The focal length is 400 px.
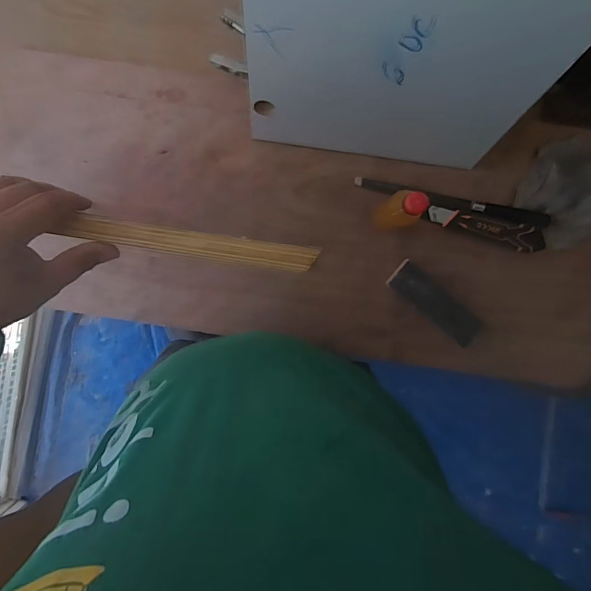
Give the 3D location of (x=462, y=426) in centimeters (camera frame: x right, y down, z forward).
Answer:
(54.6, 42.7, 136.4)

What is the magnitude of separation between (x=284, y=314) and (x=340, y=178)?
0.861 feet

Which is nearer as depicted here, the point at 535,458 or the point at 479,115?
the point at 479,115

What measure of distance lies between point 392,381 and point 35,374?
1.229 metres

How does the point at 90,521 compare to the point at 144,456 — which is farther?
the point at 144,456

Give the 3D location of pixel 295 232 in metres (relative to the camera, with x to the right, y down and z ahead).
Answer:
(-0.002, -0.113, 0.705)

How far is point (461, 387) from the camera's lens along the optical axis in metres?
1.343

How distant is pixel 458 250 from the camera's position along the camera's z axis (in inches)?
28.60

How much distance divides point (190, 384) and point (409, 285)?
1.626 ft

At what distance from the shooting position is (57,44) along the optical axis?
690 mm

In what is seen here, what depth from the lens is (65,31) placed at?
0.688 meters

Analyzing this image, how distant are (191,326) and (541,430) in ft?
4.125

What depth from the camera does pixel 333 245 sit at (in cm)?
70.0

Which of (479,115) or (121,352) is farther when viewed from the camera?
(121,352)

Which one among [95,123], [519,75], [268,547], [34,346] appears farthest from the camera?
[34,346]

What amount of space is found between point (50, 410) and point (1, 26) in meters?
1.164

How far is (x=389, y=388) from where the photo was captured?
1365 millimetres

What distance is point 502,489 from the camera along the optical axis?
1.396 meters

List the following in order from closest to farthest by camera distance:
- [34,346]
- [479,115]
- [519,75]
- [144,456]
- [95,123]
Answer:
[144,456] < [519,75] < [479,115] < [95,123] < [34,346]

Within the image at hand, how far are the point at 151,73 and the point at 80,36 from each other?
5.96 inches

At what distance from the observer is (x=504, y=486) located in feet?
4.564

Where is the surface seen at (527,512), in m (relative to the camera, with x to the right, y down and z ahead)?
(0.765, 0.714, 1.398)

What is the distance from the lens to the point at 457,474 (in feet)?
4.595
